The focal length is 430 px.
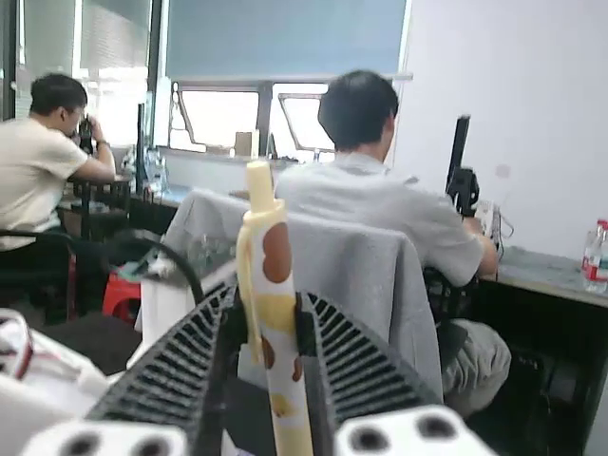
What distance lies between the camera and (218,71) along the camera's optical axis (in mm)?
2901

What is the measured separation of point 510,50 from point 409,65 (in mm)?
453

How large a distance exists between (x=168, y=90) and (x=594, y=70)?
2.645 meters

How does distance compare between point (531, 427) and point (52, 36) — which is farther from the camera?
point (52, 36)

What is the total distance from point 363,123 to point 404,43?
1.353 m

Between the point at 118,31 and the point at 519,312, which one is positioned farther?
the point at 118,31

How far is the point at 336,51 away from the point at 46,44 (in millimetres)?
1897

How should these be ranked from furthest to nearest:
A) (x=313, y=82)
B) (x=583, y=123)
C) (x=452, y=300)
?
1. (x=313, y=82)
2. (x=583, y=123)
3. (x=452, y=300)

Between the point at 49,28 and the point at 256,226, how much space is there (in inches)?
131.85

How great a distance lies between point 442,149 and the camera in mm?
2055

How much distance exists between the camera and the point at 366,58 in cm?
228.4

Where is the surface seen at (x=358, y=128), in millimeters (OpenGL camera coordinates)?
(138, 216, -991)

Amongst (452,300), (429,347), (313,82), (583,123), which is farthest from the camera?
(313,82)

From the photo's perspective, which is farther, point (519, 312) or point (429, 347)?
point (519, 312)

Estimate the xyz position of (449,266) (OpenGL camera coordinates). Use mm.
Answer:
(330, -96, -941)

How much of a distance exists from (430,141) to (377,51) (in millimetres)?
564

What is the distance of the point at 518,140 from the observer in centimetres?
184.9

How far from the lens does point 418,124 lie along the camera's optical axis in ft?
6.972

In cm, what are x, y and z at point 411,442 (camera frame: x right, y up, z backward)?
(1.9, -3.7, -7.3)

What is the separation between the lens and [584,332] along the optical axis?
4.412 ft

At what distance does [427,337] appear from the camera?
2.165 ft

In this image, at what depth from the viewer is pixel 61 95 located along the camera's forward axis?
68.15 inches

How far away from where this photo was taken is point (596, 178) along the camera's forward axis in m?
1.694
